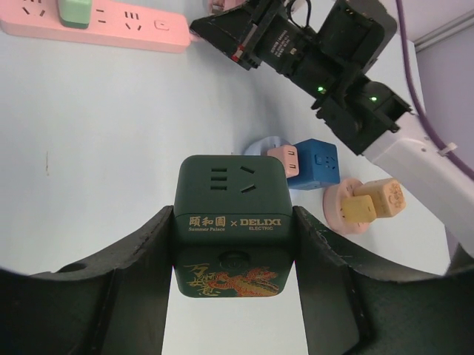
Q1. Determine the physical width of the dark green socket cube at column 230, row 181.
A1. 0.051 m

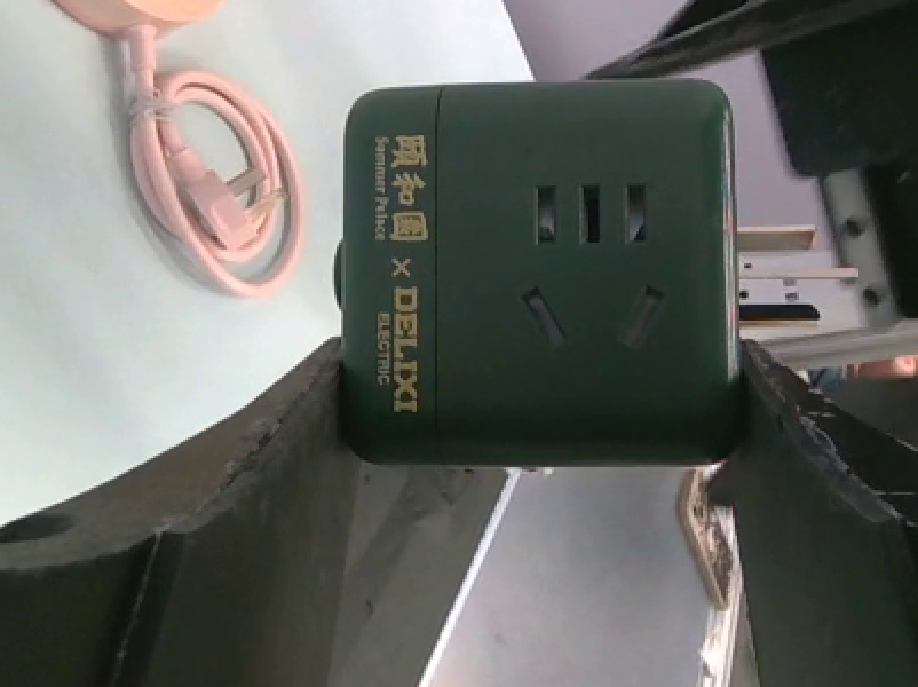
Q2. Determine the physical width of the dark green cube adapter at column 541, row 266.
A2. 0.056 m

